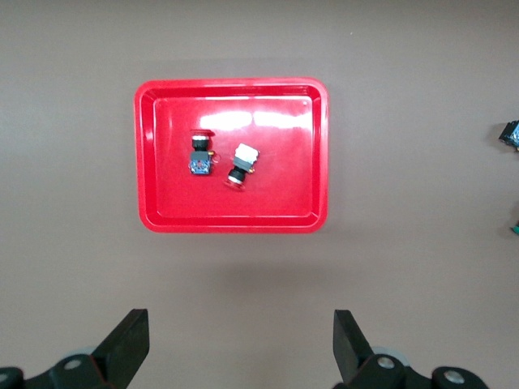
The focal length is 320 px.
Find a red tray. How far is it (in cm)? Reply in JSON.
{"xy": [274, 115], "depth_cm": 55.7}
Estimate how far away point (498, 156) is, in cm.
54.8
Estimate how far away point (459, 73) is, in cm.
53.6
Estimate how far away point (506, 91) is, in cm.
53.6
